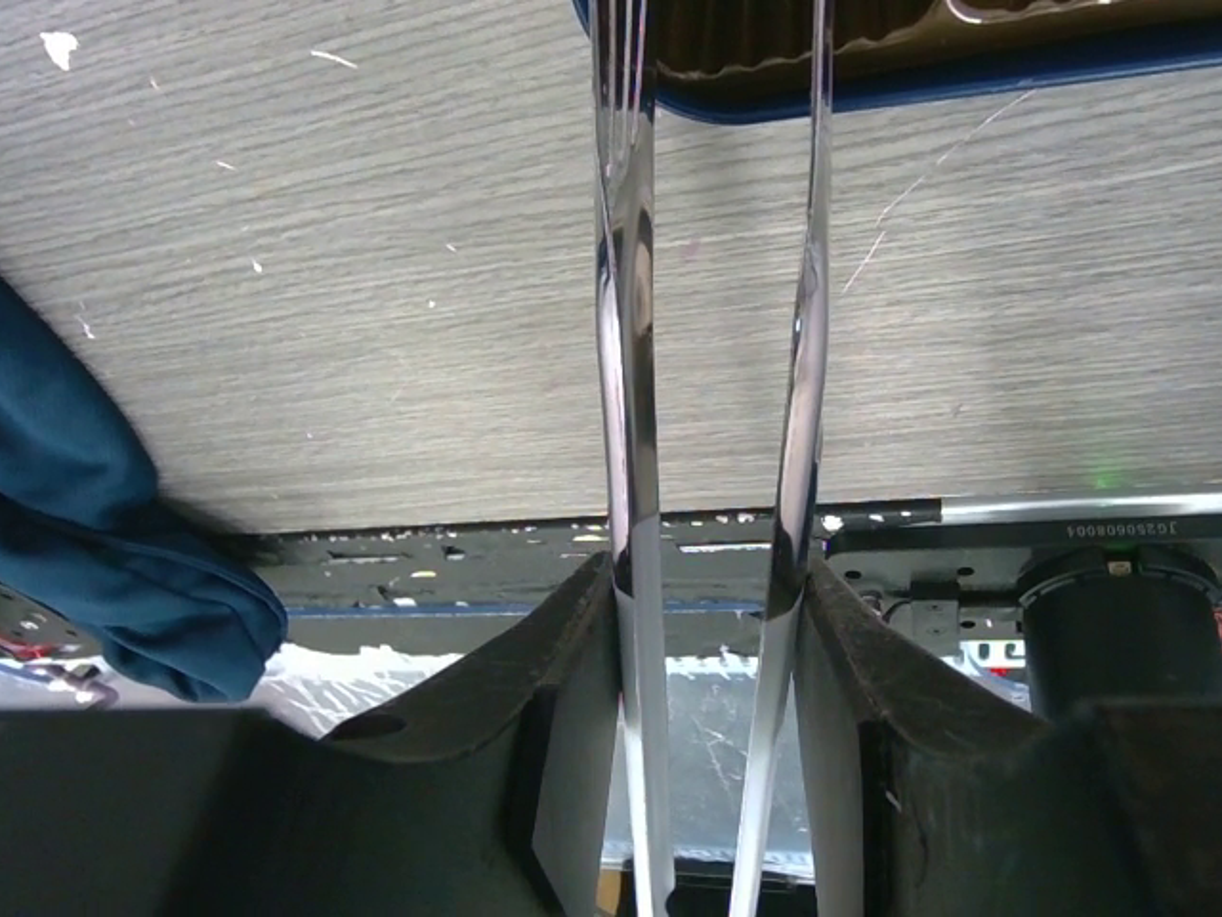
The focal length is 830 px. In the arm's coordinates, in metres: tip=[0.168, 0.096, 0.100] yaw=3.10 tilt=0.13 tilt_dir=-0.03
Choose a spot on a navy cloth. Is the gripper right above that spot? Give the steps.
Navy cloth: pixel (48, 520)
Where the gripper would land: (758, 254)
Error right in the image ≈ -0.258 m
Error up in the image ≈ -0.120 m
Image right, in the arm's axes = (cos(yaw), sin(yaw)) = (cos(3.10), sin(3.10)) = (-0.999, 0.042)
Image up, in the arm's axes = (-sin(yaw), cos(yaw)) = (-0.042, -0.999)
Move = error right * image right + error up * image up = -0.258 * (-0.999, 0.042) + (-0.120) * (-0.042, -0.999) = (0.263, 0.109) m
Goal = tip + move = (0.168, 0.096) + (0.263, 0.109) = (0.431, 0.205) m
Length of the move = sqrt(0.263^2 + 0.109^2) = 0.285 m
Lined up (within 0.02 m)? 0.285 >= 0.02, so no
